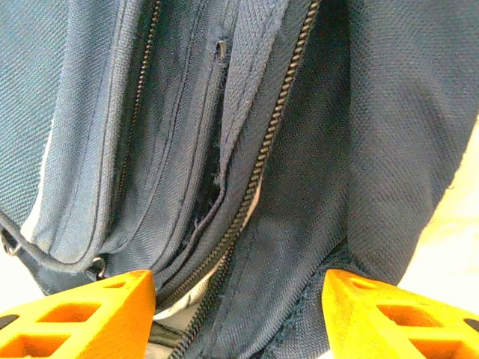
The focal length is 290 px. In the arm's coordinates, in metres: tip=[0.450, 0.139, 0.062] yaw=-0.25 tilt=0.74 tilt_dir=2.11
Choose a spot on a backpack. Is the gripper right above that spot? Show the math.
Backpack: at (160, 120)
Where the gripper would land: (264, 278)
Error right in the picture ≈ -0.021 m
Error up in the picture ≈ 0.054 m
Picture right, in the arm's axes = (cos(yaw), sin(yaw)) = (cos(-0.25), sin(-0.25)) = (0.969, -0.247)
Picture up, in the arm's axes = (-sin(yaw), cos(yaw)) = (0.247, 0.969)
Move = error right * picture right + error up * picture up = -0.021 * (0.969, -0.247) + 0.054 * (0.247, 0.969) = (-0.007, 0.058) m
Goal = tip + move = (0.450, 0.139) + (-0.007, 0.058) = (0.443, 0.197) m
Length of the move = sqrt((-0.007)^2 + 0.058^2) = 0.058 m
Lined up (within 0.02 m)? 0.058 >= 0.02, so no
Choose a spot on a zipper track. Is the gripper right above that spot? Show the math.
Zipper track: at (152, 30)
Where the gripper would land: (264, 278)
Error right in the picture ≈ -0.015 m
Error up in the picture ≈ 0.079 m
Picture right, in the arm's axes = (cos(yaw), sin(yaw)) = (cos(-0.25), sin(-0.25)) = (0.969, -0.247)
Picture up, in the arm's axes = (-sin(yaw), cos(yaw)) = (0.247, 0.969)
Move = error right * picture right + error up * picture up = -0.015 * (0.969, -0.247) + 0.079 * (0.247, 0.969) = (0.005, 0.080) m
Goal = tip + move = (0.450, 0.139) + (0.005, 0.080) = (0.455, 0.219) m
Length of the move = sqrt(0.005^2 + 0.080^2) = 0.080 m
Lined up (within 0.02 m)? 0.080 >= 0.02, so no
